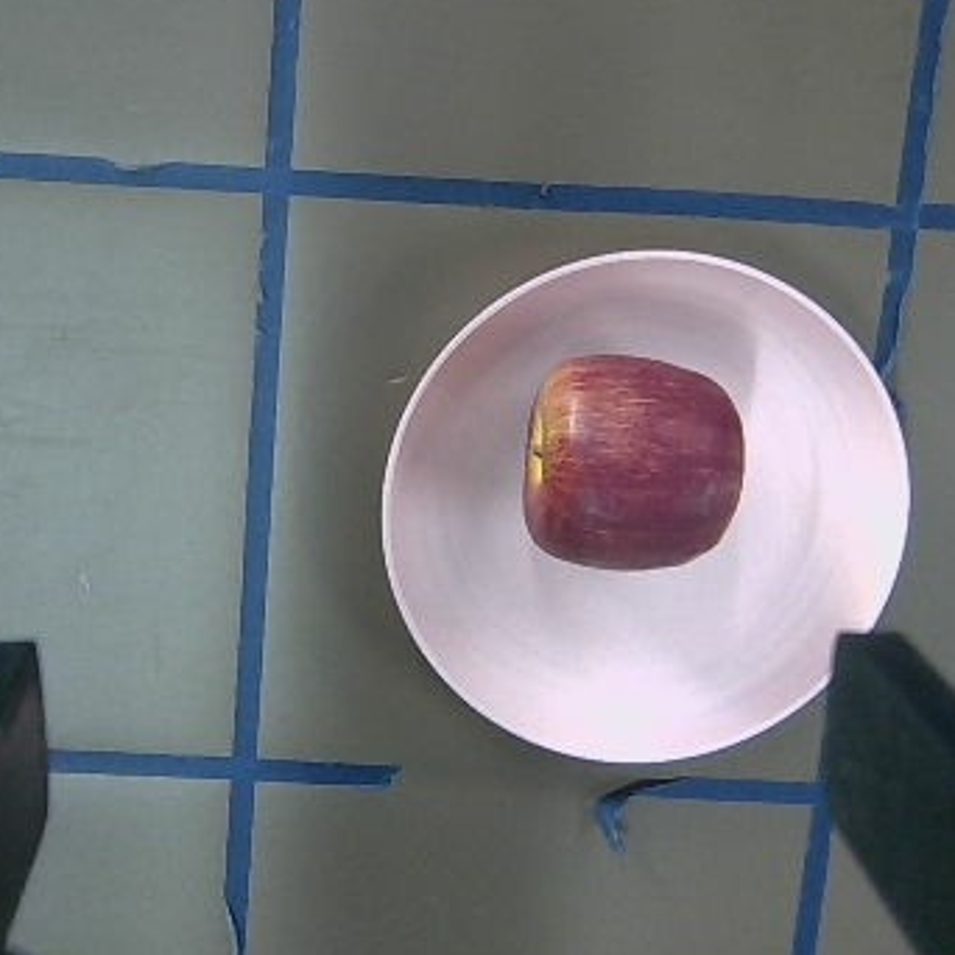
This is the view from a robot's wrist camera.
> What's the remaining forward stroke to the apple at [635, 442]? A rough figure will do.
Something like 0.27 metres.
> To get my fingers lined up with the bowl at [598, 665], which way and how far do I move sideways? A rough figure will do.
0.08 metres right or so.
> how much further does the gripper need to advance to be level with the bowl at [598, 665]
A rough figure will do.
The bowl at [598, 665] is 0.33 metres ahead.
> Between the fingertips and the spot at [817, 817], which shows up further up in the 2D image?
In the 2D image, the fingertips appear further up.
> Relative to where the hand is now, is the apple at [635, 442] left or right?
From what I can see, right.
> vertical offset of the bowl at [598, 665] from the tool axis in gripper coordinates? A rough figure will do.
It's 0.15 metres down in the gripper's frame.
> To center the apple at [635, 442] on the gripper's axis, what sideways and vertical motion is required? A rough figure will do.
It's 0.08 metres right and 0.04 metres down.
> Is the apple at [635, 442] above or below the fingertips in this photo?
The apple at [635, 442] appears above the fingertips in the photo.
